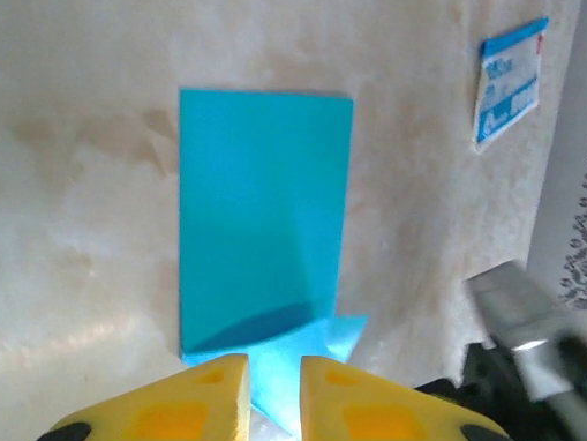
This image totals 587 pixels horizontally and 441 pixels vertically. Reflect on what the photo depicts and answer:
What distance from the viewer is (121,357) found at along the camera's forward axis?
14.3cm

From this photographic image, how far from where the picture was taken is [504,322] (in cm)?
17.5

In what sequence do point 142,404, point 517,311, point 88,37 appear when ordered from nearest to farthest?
point 142,404
point 88,37
point 517,311

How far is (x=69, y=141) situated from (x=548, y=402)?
220 mm

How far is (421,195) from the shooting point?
11.95 inches

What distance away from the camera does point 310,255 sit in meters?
0.215

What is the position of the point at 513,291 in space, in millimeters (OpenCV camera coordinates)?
(87, 28, 184)

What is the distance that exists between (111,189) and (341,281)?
0.479 ft

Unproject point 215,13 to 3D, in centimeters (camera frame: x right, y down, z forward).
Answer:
(-2.5, -6.6, 14.3)

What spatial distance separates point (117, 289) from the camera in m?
0.137

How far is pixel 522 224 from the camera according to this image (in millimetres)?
566

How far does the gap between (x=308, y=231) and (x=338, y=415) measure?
5.65 inches

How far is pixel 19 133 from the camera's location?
0.345 ft

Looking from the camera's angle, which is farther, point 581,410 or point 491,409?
point 491,409

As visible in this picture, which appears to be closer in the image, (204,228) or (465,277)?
(204,228)

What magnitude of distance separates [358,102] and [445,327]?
0.860ft

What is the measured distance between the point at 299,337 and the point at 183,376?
0.127 meters

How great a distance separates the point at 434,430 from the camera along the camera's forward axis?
0.065 metres

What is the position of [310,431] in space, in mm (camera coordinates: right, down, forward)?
(3, 35, 76)

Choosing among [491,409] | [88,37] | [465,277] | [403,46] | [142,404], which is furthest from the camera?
[465,277]

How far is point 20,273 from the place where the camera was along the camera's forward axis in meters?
0.113

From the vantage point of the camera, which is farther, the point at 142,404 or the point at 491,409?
the point at 491,409

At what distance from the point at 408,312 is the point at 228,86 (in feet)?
0.770
